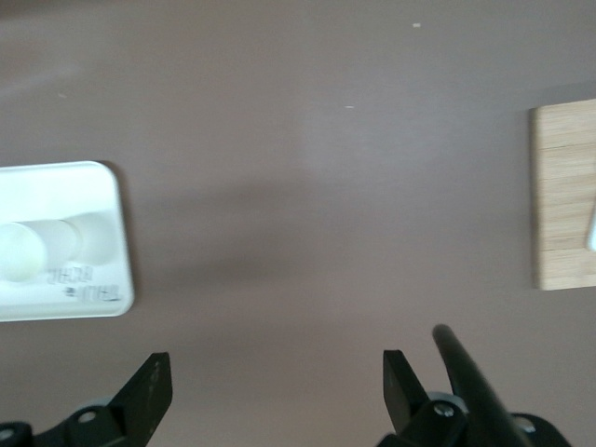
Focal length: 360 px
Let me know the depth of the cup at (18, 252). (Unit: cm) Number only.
45
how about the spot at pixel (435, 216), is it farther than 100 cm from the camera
No
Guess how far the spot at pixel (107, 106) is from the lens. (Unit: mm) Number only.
476
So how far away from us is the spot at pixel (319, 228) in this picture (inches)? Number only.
19
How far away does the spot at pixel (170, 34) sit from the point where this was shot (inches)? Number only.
18
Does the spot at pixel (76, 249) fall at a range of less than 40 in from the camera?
Yes
